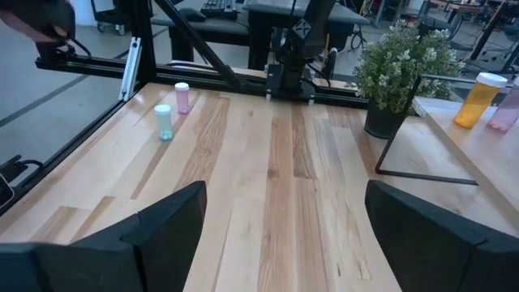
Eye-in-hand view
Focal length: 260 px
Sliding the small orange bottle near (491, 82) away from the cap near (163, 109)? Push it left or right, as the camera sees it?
Right
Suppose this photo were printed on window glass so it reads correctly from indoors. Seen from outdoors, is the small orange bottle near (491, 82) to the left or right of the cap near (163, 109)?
Left
